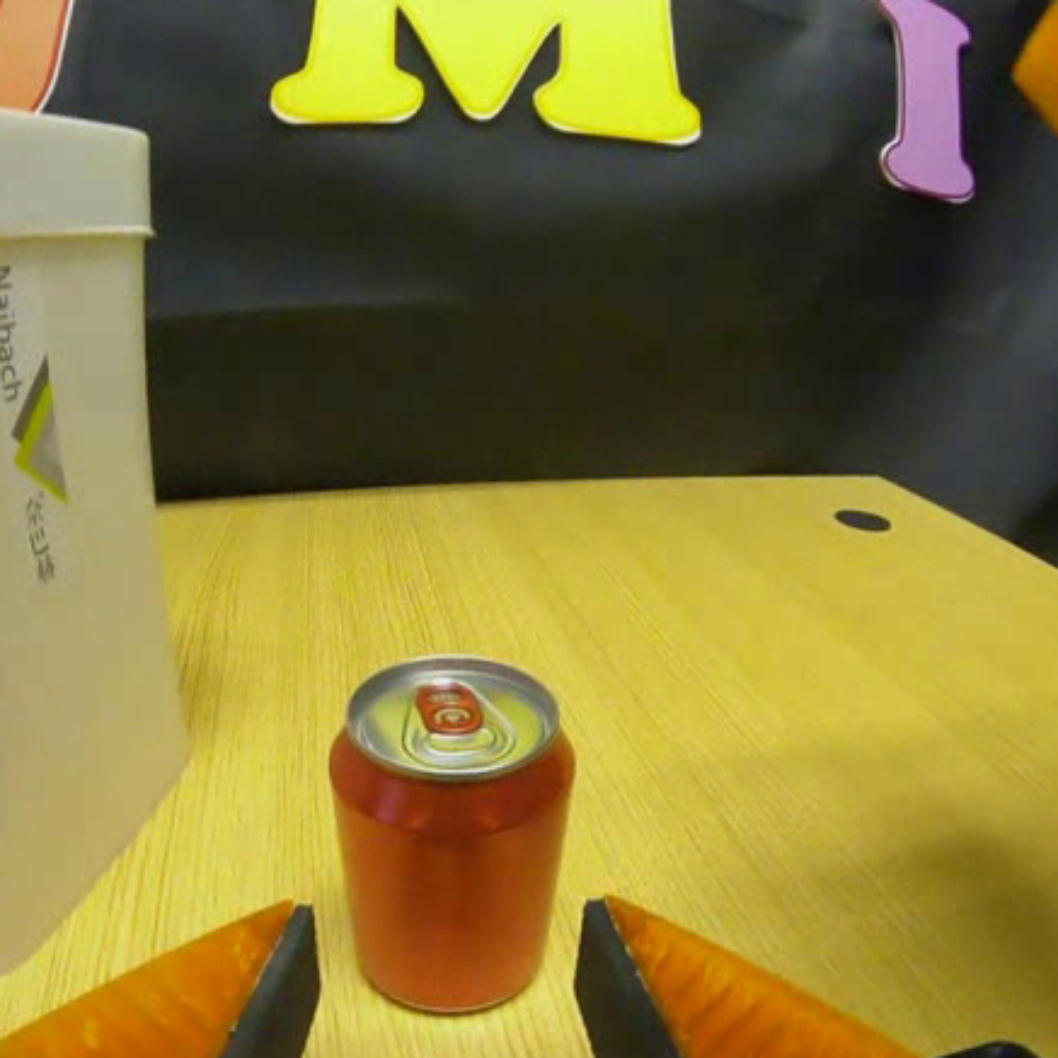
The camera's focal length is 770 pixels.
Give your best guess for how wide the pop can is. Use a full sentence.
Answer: The pop can is roughly 5 centimeters across.
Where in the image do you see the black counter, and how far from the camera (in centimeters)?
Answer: I can't see the black counter here.
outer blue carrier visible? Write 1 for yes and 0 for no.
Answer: 0
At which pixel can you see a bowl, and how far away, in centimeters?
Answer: I can't see the bowl here.
